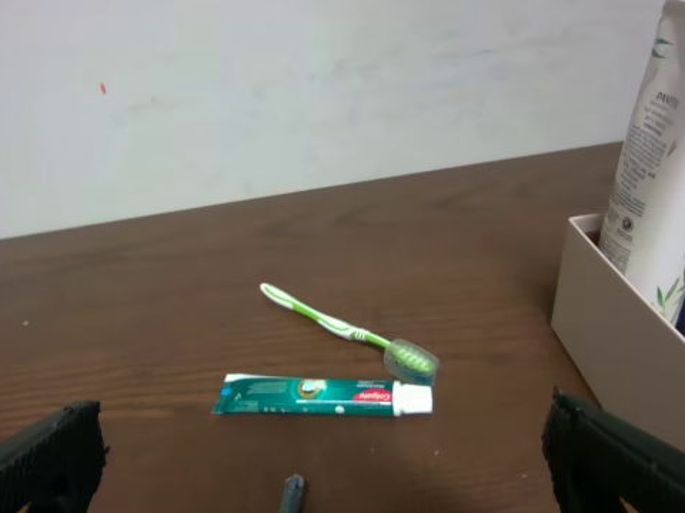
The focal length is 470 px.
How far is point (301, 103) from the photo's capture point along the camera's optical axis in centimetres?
55.8

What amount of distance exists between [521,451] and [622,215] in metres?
0.143

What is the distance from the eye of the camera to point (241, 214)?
0.582m

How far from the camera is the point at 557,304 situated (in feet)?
1.104

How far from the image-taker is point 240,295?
42.8cm

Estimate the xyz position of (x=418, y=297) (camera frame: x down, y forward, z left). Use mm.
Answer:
(35, 401, -64)

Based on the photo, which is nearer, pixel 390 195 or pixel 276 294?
pixel 276 294

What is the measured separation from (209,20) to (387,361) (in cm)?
41.5

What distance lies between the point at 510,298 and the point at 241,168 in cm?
36.7

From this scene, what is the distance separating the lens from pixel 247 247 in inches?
19.98

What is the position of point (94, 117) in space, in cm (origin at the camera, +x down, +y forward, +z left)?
(-16.7, 53.5, 29.7)

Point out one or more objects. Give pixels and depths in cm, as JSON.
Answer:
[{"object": "toothbrush", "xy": [346, 331], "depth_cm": 35.9}]

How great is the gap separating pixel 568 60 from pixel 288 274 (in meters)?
0.430

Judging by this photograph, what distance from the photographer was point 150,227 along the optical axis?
22.78 inches

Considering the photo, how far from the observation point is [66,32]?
0.486 metres

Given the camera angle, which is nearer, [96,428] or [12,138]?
[96,428]

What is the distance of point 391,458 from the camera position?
273 mm
